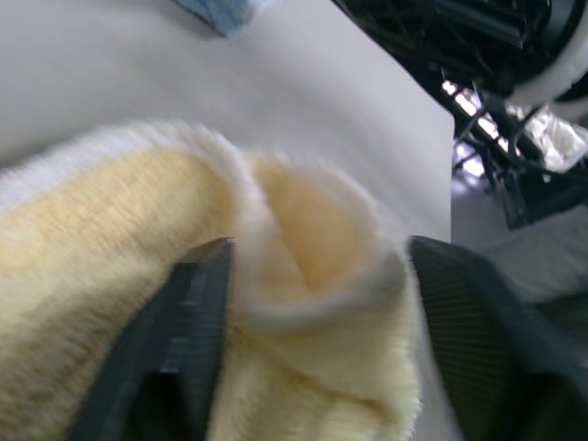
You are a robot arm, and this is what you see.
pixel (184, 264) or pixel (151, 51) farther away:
Pixel (151, 51).
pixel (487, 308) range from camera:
0.07 m.
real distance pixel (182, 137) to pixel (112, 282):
0.05 m.
